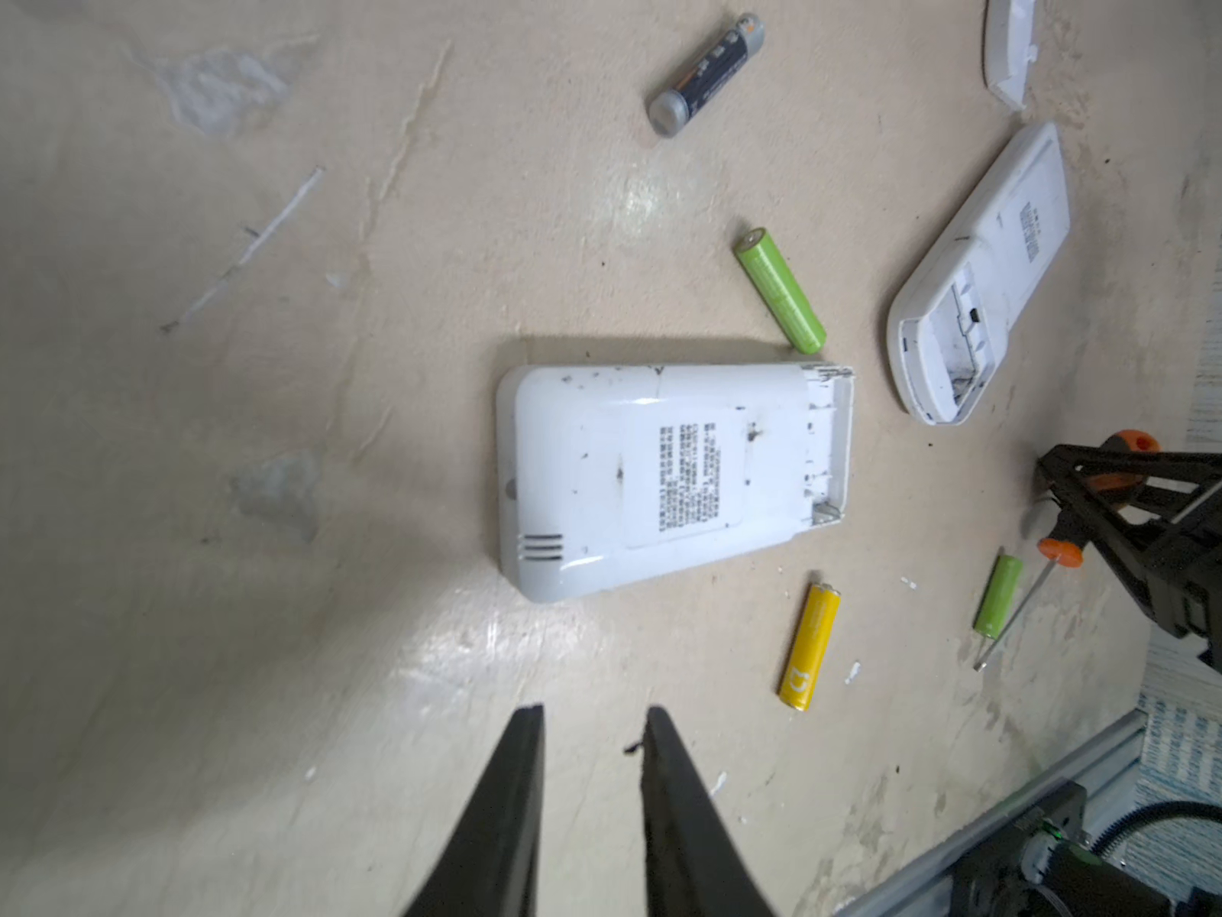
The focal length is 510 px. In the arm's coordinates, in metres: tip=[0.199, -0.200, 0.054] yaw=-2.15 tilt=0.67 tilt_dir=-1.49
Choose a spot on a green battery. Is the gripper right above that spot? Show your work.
Green battery: at (774, 281)
Going straight down, the gripper lands at: (495, 645)
Error right in the picture ≈ 0.085 m
Error up in the picture ≈ 0.091 m
Picture right, in the arm's axes = (cos(yaw), sin(yaw)) = (cos(-2.15), sin(-2.15)) = (-0.547, -0.837)
Picture up, in the arm's axes = (-sin(yaw), cos(yaw)) = (0.837, -0.547)
Move = error right × picture right + error up × picture up = 0.085 × (-0.547, -0.837) + 0.091 × (0.837, -0.547) = (0.030, -0.121) m
New position = tip + move = (0.199, -0.200) + (0.030, -0.121) = (0.229, -0.321) m
Length of the move = √(0.030² + (-0.121)²) = 0.125 m
Lined up (within 0.02 m)? 0.125 ≥ 0.02, so no
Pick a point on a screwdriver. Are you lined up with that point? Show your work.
Screwdriver: at (1065, 542)
Going straight down, the gripper lands at: (495, 645)
Error right in the picture ≈ 0.322 m
Error up in the picture ≈ -0.015 m (measured parallel to the ground, though from here the point appears above the landing spot)
Picture right, in the arm's axes = (cos(yaw), sin(yaw)) = (cos(-2.15), sin(-2.15)) = (-0.547, -0.837)
Picture up, in the arm's axes = (-sin(yaw), cos(yaw)) = (0.837, -0.547)
Move = error right × picture right + error up × picture up = 0.322 × (-0.547, -0.837) + (-0.015) × (0.837, -0.547) = (-0.189, -0.261) m
New position = tip + move = (0.199, -0.200) + (-0.189, -0.261) = (0.010, -0.461) m
Length of the move = √((-0.189)² + (-0.261)²) = 0.322 m
Lined up (within 0.02 m)? 0.322 ≥ 0.02, so no
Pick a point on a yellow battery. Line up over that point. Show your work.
Yellow battery: at (815, 628)
Going straight down, the gripper lands at: (495, 645)
Error right in the picture ≈ 0.120 m
Error up in the picture ≈ -0.021 m (measured parallel to the ground, though from here the point appears above the landing spot)
Picture right, in the arm's axes = (cos(yaw), sin(yaw)) = (cos(-2.15), sin(-2.15)) = (-0.547, -0.837)
Picture up, in the arm's axes = (-sin(yaw), cos(yaw)) = (0.837, -0.547)
Move = error right × picture right + error up × picture up = 0.120 × (-0.547, -0.837) + (-0.021) × (0.837, -0.547) = (-0.083, -0.089) m
New position = tip + move = (0.199, -0.200) + (-0.083, -0.089) = (0.116, -0.289) m
Length of the move = √((-0.083)² + (-0.089)²) = 0.122 m
Lined up before moving (within 0.02 m)? 0.122 ≥ 0.02, so no
